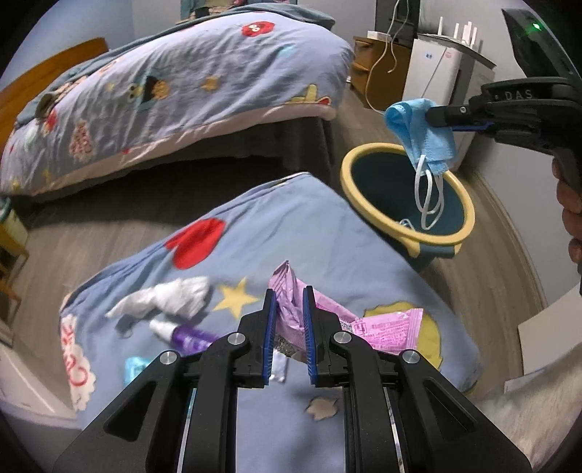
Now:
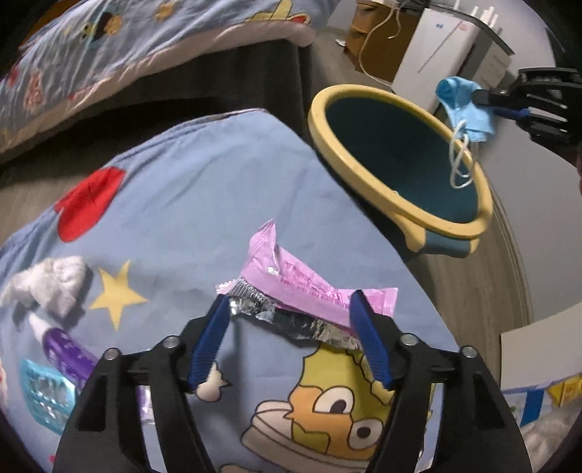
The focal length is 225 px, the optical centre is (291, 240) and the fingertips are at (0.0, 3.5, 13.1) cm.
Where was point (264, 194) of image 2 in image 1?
[322, 233]
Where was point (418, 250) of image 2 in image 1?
[417, 256]
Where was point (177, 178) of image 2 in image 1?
[266, 225]
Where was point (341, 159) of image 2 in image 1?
[360, 203]
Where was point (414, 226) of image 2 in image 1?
[412, 242]
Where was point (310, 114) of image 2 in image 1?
[341, 173]
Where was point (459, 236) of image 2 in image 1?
[443, 244]
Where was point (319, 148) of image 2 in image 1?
[349, 199]
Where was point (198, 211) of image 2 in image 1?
[285, 245]
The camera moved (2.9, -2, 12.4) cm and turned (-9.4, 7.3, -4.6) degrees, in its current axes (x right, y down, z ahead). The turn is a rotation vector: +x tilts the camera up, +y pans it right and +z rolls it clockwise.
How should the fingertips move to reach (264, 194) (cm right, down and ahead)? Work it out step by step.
In image 1: (322, 233)
Lens distortion: too large to triangulate
Depth by eye: about 17.8 cm
Right of the camera = (x - centre x) * depth / focal length = (264 - 291) * 17.8 / 225 = -2.1 cm
Down from the camera = (y - centre y) * depth / focal length = (194 - 240) * 17.8 / 225 = -3.6 cm
Offset = (right, down, depth) - fingertips = (-2.1, -3.6, 17.8) - (0.0, 3.5, 13.1) = (-2.1, -7.1, 4.7) cm
Is that point where the fingertips would close? no
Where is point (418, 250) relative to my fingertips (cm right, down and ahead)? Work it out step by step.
In image 1: (417, 256)
Lens distortion: too large to triangulate
Depth by eye: about 16.3 cm
Right of the camera: about 10.5 cm
Down from the camera: about 0.8 cm
Offset = (right, down, depth) - fingertips = (10.5, 0.8, 16.3) - (0.0, 3.5, 13.1) = (10.5, -2.7, 3.2) cm
Is that point where the fingertips would close? no
